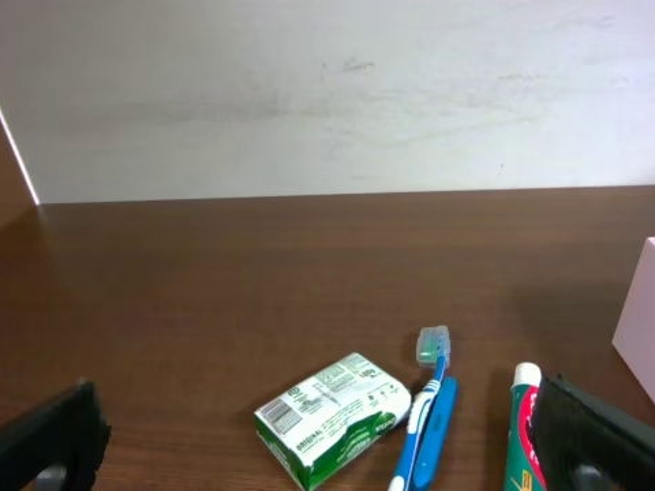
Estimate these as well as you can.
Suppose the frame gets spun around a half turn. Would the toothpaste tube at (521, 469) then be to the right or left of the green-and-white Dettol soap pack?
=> left
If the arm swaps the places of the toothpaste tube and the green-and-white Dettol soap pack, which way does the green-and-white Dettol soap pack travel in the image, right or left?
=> right
